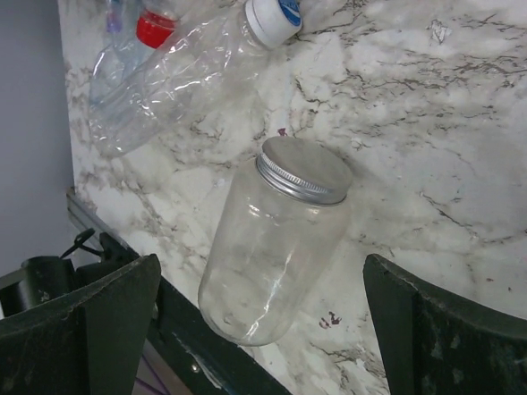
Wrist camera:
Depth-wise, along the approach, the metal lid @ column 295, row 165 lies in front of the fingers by 55mm.
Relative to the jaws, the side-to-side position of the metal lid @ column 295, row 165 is 17mm to the right.
